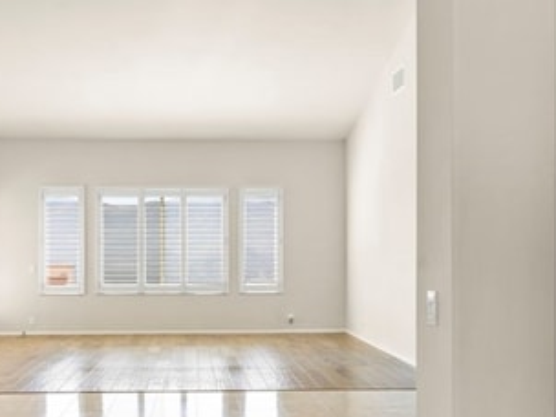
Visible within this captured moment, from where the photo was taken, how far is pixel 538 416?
2365mm

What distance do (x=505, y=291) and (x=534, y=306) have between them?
12 centimetres

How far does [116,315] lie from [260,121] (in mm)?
3726

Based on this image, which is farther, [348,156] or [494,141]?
[348,156]

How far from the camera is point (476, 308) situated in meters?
2.35

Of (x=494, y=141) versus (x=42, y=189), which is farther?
(x=42, y=189)

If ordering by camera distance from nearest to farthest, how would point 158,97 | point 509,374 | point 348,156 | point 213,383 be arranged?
point 509,374 < point 213,383 < point 158,97 < point 348,156

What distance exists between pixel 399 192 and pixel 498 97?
5.46 m

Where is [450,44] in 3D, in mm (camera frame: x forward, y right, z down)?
(2444, 613, -582)

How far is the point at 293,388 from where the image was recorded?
5955 mm

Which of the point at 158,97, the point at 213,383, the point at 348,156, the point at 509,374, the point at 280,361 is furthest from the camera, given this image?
the point at 348,156

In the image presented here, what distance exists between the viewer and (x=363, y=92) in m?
8.97

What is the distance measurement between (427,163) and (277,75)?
600cm

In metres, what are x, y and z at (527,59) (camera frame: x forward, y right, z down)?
(2.46, 0.89, -0.53)

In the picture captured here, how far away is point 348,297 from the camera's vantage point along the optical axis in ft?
33.7

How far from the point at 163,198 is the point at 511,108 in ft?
26.8

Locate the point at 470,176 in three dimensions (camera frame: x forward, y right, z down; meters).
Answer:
(2.40, 0.68, -0.11)

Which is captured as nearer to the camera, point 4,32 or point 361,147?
point 4,32

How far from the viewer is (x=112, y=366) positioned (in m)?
7.01

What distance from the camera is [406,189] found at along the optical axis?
24.9 ft

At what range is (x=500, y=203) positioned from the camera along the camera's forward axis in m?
2.41

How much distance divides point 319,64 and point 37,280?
533 centimetres

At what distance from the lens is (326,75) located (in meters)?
8.52
